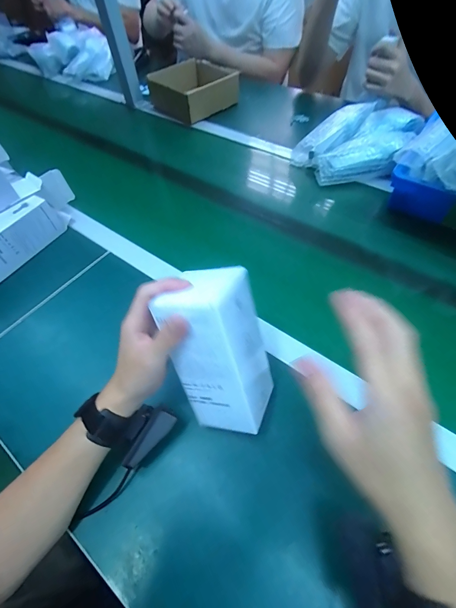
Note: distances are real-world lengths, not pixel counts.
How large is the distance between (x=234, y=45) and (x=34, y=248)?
1037 millimetres

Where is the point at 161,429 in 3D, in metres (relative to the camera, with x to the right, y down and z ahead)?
(-0.075, 0.140, 0.329)

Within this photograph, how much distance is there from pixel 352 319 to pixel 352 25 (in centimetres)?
100.4

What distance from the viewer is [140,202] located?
37.65 inches

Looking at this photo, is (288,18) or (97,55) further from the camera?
(97,55)

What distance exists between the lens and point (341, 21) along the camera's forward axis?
0.779 metres

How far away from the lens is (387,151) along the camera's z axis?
0.592 metres

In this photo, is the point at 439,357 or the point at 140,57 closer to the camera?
the point at 439,357

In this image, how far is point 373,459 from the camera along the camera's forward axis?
193 mm

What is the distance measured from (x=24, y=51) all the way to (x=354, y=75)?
1.326m

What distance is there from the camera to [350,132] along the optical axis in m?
0.654

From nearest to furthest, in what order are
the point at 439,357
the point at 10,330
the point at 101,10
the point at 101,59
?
the point at 10,330 → the point at 439,357 → the point at 101,10 → the point at 101,59

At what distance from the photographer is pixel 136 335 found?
0.939 ft

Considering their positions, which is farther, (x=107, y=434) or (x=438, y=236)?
(x=438, y=236)

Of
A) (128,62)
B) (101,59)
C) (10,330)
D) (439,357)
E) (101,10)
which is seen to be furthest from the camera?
(101,59)

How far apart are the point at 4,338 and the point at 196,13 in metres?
1.335

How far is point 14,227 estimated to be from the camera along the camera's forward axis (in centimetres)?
50.7

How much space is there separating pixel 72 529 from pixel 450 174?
0.693 m

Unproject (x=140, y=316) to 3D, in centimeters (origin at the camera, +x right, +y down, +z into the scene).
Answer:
(-8.4, 1.2, 28.4)

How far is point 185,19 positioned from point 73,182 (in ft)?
2.004

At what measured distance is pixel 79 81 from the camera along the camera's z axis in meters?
1.062

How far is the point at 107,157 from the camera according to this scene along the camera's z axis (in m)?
0.897

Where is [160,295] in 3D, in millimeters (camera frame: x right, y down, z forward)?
(-64, -8, 281)
